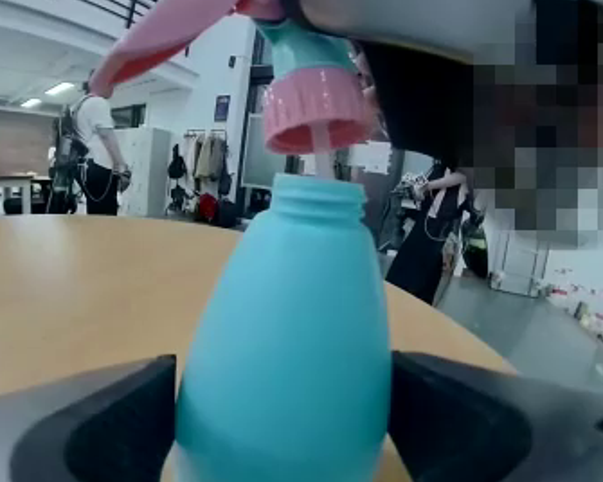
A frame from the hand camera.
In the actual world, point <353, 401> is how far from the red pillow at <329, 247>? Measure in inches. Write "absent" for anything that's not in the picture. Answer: absent
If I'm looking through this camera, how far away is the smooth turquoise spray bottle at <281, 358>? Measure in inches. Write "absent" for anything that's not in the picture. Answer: Its depth is about 2.5 in.
